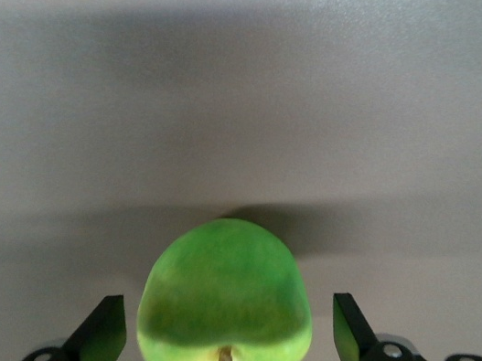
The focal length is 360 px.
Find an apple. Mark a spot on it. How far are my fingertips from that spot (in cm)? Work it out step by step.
Where the fingertips would meet: at (229, 301), depth ≈ 16.4 cm
Apple: at (225, 316), depth ≈ 13.8 cm
Ahead = object depth - fingertip depth = 13.8 - 16.4 = -2.6 cm
Right of the fingertips ≈ 0.0 cm
Down from the fingertips ≈ -0.3 cm
Total distance = √(ahead² + right² + down²) = √((-2.6)² + 0.0² + (-0.3)²) = 2.6 cm
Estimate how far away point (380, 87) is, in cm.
16.2
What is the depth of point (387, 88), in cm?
16.2
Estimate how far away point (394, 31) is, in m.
0.152
